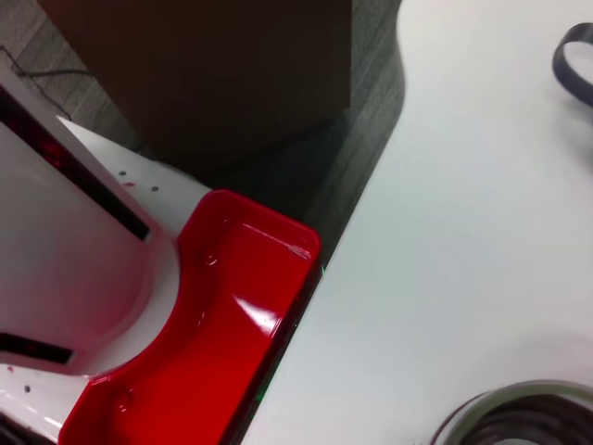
Give me the depth of the spot at pixel (47, 348). [cm] Number only.

54.2

Checking: how far is the spot at pixel (239, 112) from my camera right now? [cm] Number only.

88.0

Of the spot at pixel (60, 288) and the spot at pixel (85, 429), which is a longer way from the camera?

spot at pixel (85, 429)

Length of the straight line joining the spot at pixel (505, 169) and the spot at pixel (21, 120)? [cm] Number only.

33.3

When you look at this picture and think about how far things are from the camera, which would you say is nearer, the spot at pixel (505, 169) or the spot at pixel (389, 102)?

spot at pixel (505, 169)

Estimate depth: the spot at pixel (21, 120). [cm] Number only.

40.3

